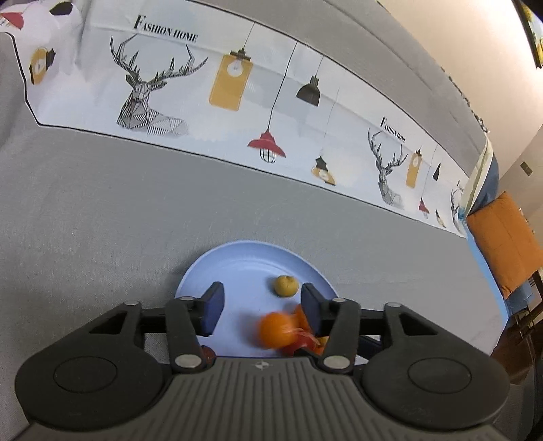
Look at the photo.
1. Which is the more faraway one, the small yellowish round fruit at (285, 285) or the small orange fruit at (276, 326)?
The small yellowish round fruit.
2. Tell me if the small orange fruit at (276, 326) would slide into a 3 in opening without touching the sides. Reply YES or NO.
YES.
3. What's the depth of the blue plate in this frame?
10.8 in.
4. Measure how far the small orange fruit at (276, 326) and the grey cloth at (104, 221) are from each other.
8.0 in.
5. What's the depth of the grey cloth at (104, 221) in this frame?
9.0 in.
